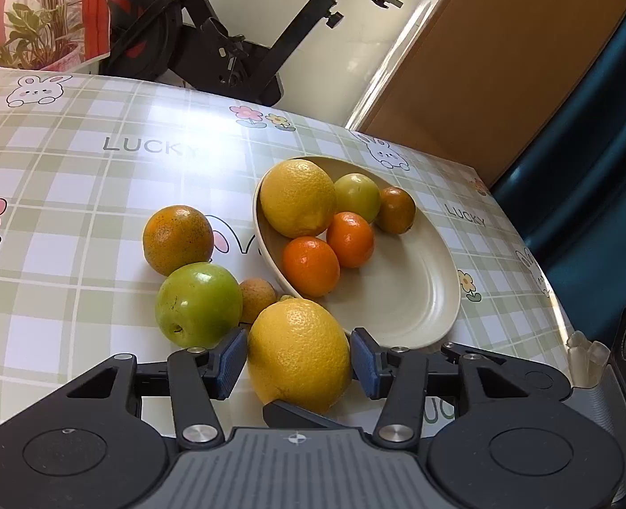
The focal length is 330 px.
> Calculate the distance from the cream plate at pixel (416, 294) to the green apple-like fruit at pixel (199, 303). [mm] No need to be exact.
roughly 191 mm
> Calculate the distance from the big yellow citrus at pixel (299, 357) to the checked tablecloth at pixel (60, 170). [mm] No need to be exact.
roughly 224 mm
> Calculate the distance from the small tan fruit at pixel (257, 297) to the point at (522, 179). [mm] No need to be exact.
roughly 633 mm
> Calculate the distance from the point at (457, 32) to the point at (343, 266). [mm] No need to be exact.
roughly 503 mm
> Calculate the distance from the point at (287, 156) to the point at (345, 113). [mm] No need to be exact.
roughly 989 mm
